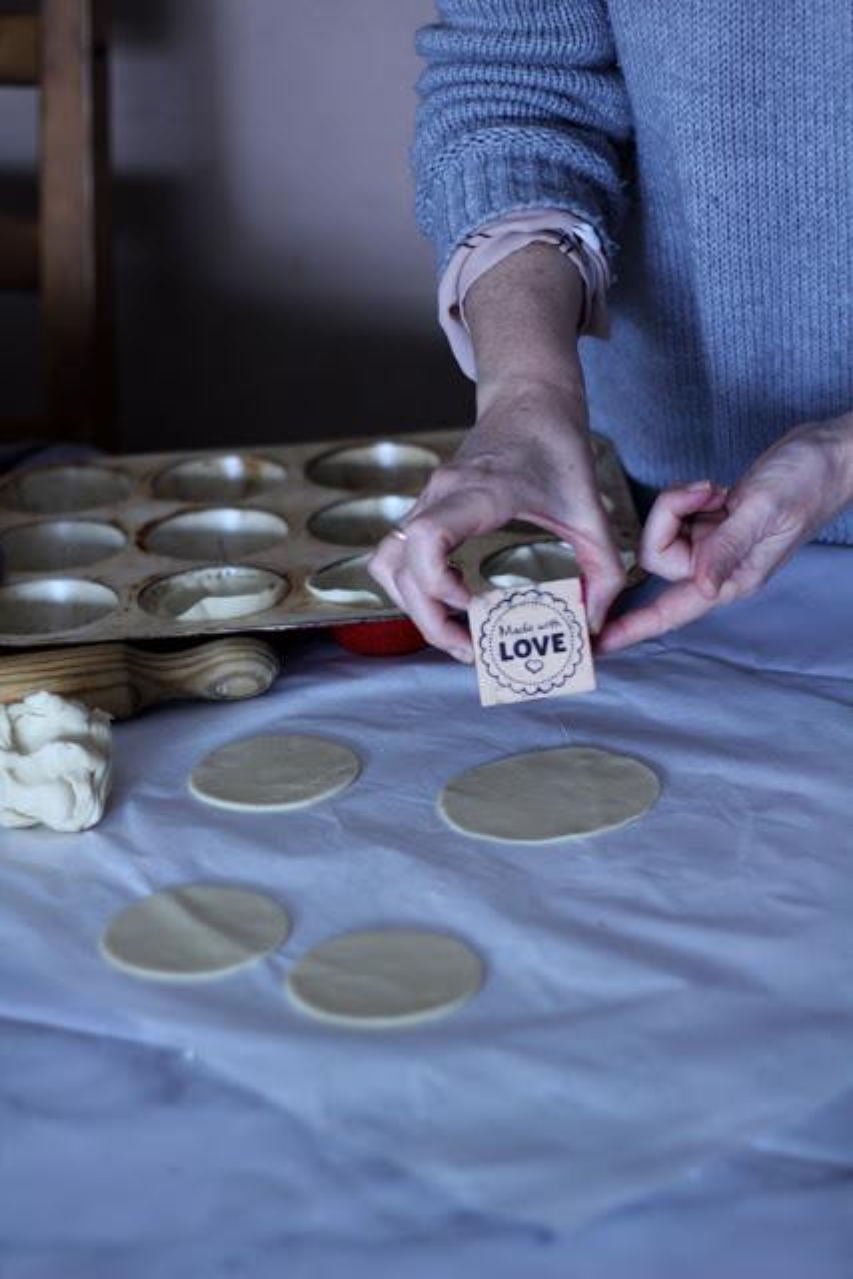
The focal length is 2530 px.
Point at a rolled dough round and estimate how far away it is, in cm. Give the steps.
Location: (550, 796)
Endpoints: (440, 806), (660, 784)
Span in pixels = sqrt((660 - 440)^2 + (806 - 784)^2) = 221 px
Real span ≈ 9.8 cm
Distance = focal length * real span / span in pixels = 2530 * 9.8 / 221 = 112.2 cm
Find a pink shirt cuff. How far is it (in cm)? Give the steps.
Location: (508, 244)
Endpoints: (438, 300), (600, 242)
Span in pixels = sqrt((600 - 438)^2 + (300 - 242)^2) = 172 px
Real span ≈ 8.5 cm
Distance = focal length * real span / span in pixels = 2530 * 8.5 / 172 = 125.0 cm
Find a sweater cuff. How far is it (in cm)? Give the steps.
Location: (512, 194)
Endpoints: (418, 202), (614, 192)
Span in pixels = sqrt((614 - 418)^2 + (202 - 192)^2) = 196 px
Real span ≈ 9.7 cm
Distance = focal length * real span / span in pixels = 2530 * 9.7 / 196 = 125.2 cm
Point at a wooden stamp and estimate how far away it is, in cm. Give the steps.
Location: (532, 642)
Endpoints: (480, 684), (582, 602)
Span in pixels = sqrt((582 - 480)^2 + (684 - 602)^2) = 131 px
Real span ≈ 5.9 cm
Distance = focal length * real span / span in pixels = 2530 * 5.9 / 131 = 113.9 cm
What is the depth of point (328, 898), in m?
1.071
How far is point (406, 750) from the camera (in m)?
1.177
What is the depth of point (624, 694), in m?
1.212
